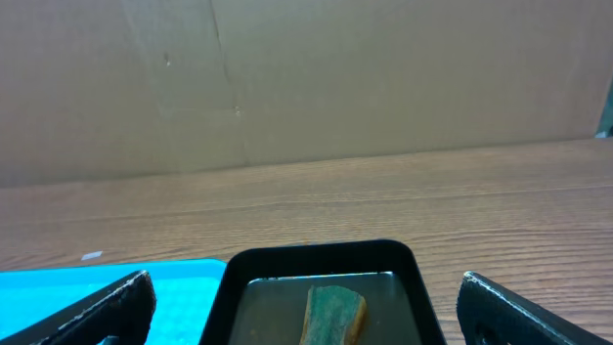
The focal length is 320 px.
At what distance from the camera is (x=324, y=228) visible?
43.6 centimetres

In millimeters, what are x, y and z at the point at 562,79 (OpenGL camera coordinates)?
(445, 162, -549)

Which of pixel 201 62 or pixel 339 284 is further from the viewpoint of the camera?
pixel 201 62

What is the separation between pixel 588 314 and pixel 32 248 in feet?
2.265

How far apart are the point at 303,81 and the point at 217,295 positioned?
15.74 inches

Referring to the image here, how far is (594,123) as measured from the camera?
1.913ft

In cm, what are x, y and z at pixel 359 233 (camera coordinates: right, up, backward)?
(6.9, -7.9, -41.6)

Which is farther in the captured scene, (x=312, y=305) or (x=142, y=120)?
(x=142, y=120)

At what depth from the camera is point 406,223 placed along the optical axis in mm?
423

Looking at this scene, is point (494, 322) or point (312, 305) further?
point (312, 305)

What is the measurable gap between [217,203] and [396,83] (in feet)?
1.235

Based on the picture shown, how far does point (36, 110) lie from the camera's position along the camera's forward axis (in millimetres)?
620

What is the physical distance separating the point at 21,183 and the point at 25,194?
0.060 meters

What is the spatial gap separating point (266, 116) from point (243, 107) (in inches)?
1.77

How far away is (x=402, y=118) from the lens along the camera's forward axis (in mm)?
596

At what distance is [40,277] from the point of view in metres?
0.394

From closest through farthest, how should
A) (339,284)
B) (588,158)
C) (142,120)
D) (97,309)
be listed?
(97,309) → (339,284) → (588,158) → (142,120)

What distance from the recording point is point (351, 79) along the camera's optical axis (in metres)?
0.565

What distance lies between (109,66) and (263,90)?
0.285m

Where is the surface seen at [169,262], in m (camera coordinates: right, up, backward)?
(-0.168, -0.111, -0.387)

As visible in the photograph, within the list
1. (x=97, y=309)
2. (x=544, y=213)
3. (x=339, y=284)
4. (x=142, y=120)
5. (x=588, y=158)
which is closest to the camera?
(x=97, y=309)

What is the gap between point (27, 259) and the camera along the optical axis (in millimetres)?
450

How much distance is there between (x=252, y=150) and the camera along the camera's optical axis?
25.19 inches
